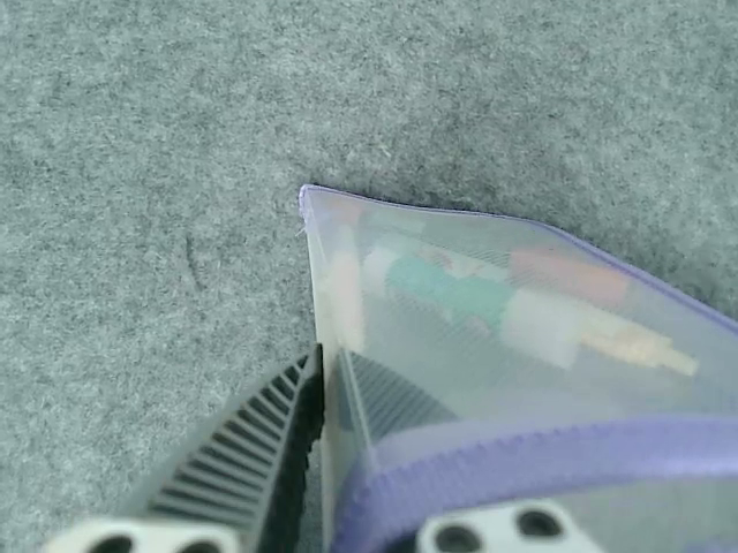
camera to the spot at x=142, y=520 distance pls about 0.076 metres
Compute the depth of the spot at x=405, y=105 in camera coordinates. about 0.280 metres
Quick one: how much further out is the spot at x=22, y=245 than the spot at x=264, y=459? about 0.158 metres
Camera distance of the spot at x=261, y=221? about 0.265 metres
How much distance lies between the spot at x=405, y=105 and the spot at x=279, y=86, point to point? about 0.067 metres
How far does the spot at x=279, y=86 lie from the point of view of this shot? about 0.272 metres
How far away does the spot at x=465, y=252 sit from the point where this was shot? about 0.249 metres
